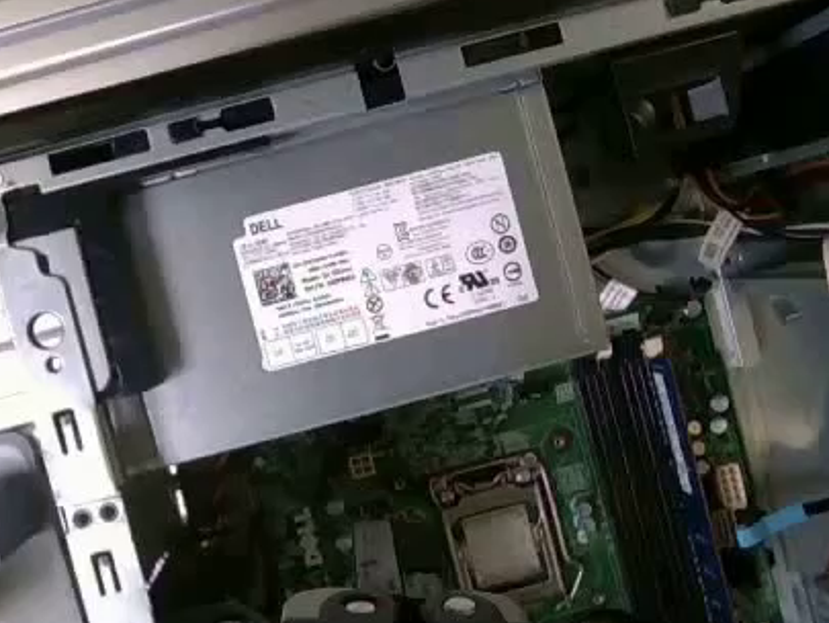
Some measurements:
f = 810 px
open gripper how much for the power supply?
3 inches
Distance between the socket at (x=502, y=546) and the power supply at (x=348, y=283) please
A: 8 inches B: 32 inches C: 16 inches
A
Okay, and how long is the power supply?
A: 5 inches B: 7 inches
A
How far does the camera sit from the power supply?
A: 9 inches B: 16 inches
A
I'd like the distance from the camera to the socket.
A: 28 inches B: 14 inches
B
